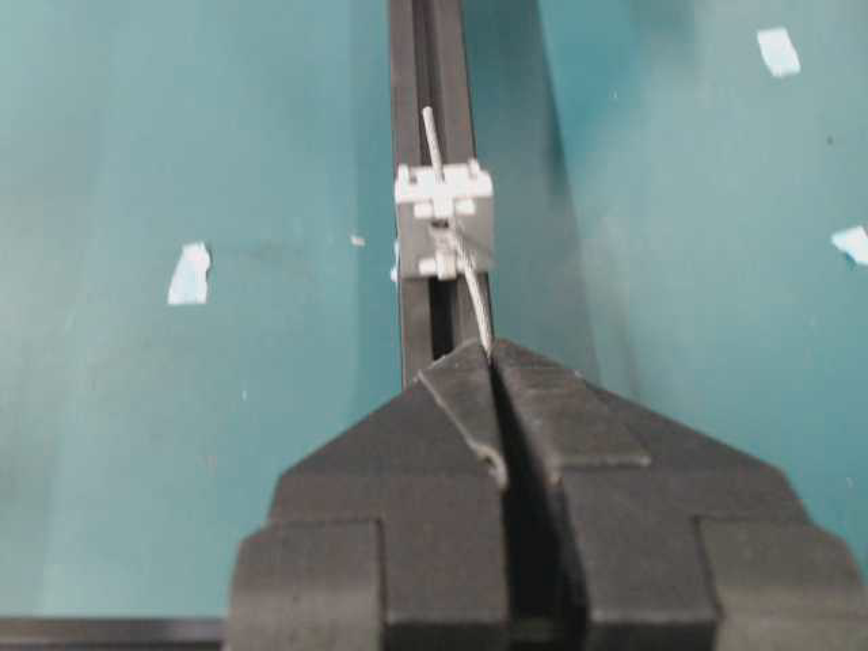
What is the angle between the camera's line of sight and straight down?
approx. 31°
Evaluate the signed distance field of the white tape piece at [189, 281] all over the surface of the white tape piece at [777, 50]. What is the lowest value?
approx. 17.6 centimetres
